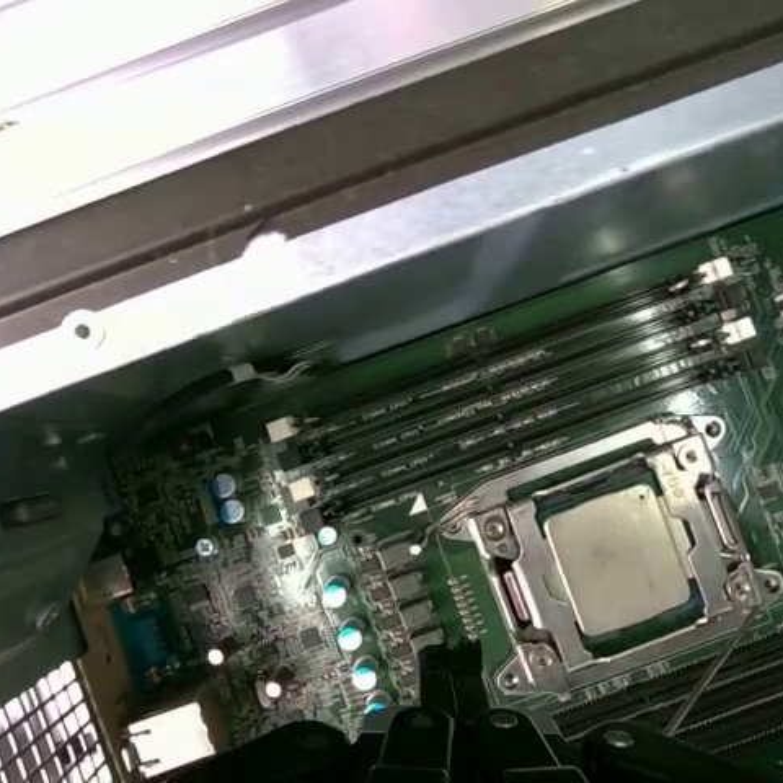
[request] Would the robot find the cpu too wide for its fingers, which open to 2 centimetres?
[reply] yes
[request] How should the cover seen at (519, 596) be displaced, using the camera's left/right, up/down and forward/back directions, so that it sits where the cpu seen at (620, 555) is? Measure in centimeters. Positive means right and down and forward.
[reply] 3.2, -1.4, -0.4
